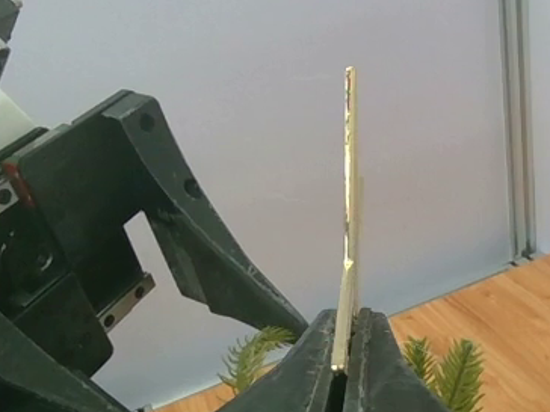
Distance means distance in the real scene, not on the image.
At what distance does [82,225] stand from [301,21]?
625 millimetres

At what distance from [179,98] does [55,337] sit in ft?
1.94

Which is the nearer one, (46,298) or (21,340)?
(21,340)

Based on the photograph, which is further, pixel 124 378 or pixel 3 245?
pixel 124 378

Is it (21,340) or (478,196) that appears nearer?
(21,340)

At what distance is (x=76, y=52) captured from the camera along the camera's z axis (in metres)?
0.78

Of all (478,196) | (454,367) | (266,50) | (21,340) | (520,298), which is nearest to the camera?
(21,340)

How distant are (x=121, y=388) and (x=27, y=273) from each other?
72.0 cm

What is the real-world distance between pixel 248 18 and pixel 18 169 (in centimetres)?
61.3

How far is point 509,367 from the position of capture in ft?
2.55

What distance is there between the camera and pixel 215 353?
3.121 feet

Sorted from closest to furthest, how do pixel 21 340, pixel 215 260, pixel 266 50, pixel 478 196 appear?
1. pixel 21 340
2. pixel 215 260
3. pixel 266 50
4. pixel 478 196

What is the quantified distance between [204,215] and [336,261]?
0.70m

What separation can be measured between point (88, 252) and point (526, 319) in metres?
0.73

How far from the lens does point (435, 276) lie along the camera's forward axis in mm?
1029

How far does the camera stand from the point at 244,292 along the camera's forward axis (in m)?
0.28

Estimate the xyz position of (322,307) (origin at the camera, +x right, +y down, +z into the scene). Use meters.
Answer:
(0.074, 0.155, 0.985)

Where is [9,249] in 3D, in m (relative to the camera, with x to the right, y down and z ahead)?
(-0.098, 0.017, 0.258)

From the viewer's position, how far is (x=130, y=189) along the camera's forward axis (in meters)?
0.28

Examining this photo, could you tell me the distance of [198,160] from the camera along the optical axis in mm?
861

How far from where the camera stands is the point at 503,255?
1055 mm

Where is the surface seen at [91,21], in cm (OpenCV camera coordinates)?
(-20.1, -20.4, 77.5)

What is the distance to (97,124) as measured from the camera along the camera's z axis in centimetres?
26.8
